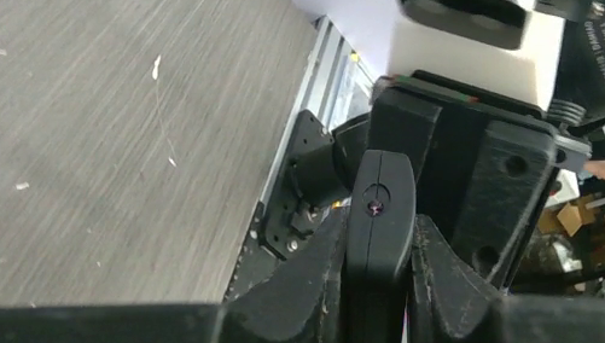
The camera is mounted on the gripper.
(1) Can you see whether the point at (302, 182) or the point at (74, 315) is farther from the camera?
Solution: The point at (302, 182)
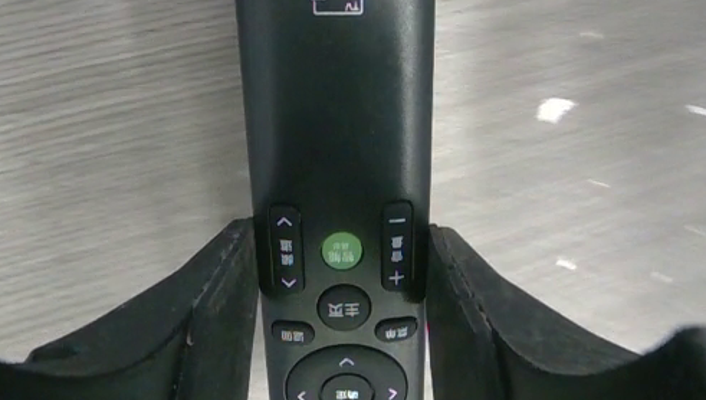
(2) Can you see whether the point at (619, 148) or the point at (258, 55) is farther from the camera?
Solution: The point at (619, 148)
